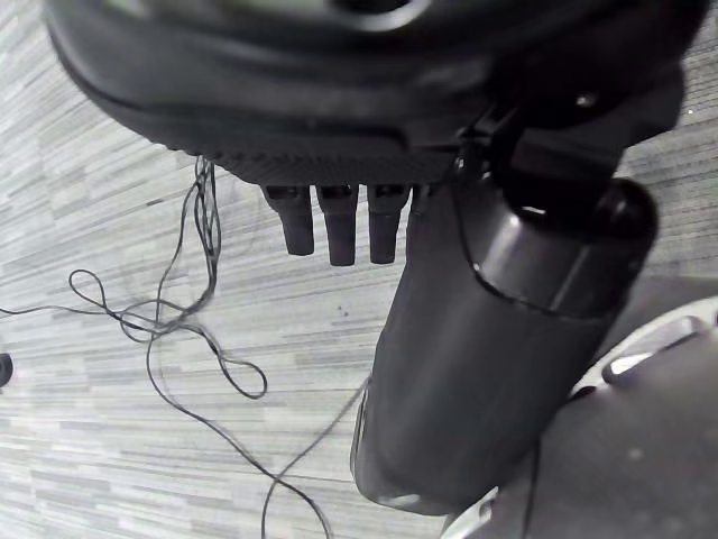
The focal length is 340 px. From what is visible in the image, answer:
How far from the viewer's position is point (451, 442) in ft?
0.31

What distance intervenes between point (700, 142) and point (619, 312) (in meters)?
0.55

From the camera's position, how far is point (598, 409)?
0.383ft

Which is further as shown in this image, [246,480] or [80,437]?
[80,437]

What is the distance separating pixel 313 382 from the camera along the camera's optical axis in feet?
2.31

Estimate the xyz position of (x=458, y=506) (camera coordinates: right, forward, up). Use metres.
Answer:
(0.033, 0.134, -0.088)

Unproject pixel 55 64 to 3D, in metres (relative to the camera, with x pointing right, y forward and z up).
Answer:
(-0.889, 0.932, 0.609)

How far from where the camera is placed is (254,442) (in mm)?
789

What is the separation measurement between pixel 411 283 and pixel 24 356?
1.67 m

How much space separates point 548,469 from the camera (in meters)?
0.11

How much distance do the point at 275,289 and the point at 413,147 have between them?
696 mm

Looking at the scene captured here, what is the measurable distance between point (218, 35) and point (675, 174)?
1.912ft

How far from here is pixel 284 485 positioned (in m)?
0.77

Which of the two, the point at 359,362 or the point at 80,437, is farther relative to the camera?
the point at 80,437

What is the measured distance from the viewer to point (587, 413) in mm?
117

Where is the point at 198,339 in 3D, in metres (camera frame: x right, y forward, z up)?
(-0.429, 0.830, -0.140)

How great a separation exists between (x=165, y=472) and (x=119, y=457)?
8.05 inches

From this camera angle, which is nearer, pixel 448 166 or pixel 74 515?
pixel 448 166

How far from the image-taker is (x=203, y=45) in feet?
0.14

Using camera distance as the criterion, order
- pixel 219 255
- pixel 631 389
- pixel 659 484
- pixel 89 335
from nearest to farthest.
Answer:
pixel 659 484 → pixel 631 389 → pixel 219 255 → pixel 89 335

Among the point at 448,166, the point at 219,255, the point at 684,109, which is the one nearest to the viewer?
the point at 448,166

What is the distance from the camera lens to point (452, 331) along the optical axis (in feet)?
0.24

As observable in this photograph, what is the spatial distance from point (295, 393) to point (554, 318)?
0.73m
